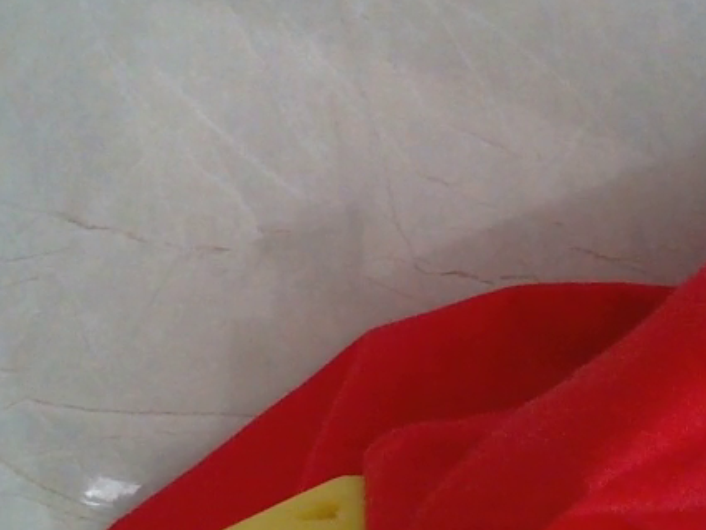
The surface at [236, 512] has a depth from the camera of 18.0 cm.
The vector from the surface at [622, 253] to the surface at [218, 429] has a length of 13.2 cm.
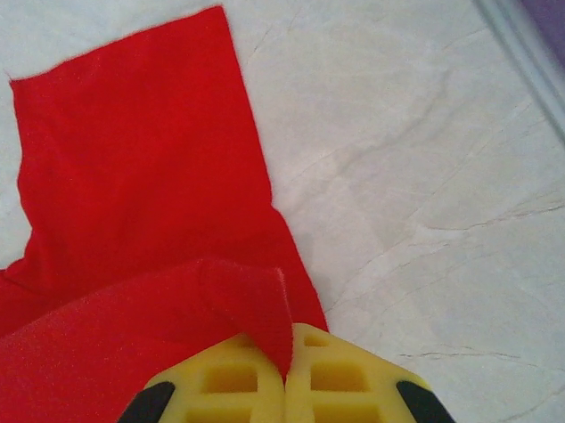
The surface at [481, 134] has a depth from the camera of 24.3 cm.
The vector from the surface at [276, 265] to the surface at [117, 240] has a length of 10.9 cm.
